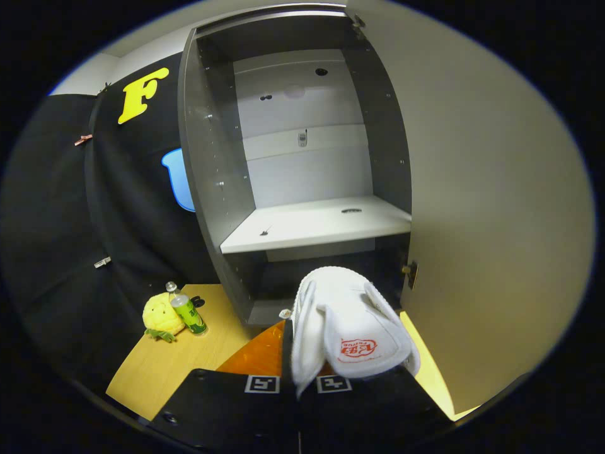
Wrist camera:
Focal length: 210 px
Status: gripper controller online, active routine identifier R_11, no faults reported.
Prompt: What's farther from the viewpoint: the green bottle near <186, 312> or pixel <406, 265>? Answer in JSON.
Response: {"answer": "green bottle near <186, 312>"}

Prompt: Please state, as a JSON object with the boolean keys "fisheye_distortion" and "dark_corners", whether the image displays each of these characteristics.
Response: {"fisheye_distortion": true, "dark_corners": true}

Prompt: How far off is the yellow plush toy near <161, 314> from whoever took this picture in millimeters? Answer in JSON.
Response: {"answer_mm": 426}

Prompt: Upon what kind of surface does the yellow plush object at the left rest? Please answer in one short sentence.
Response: It rests on a light, wood-coloured surface.

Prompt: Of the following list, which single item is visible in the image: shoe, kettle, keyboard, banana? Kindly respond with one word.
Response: Shoe

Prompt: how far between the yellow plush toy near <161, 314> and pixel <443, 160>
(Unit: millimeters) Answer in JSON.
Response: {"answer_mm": 715}

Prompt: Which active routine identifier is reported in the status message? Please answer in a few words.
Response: Routine identifier R_11

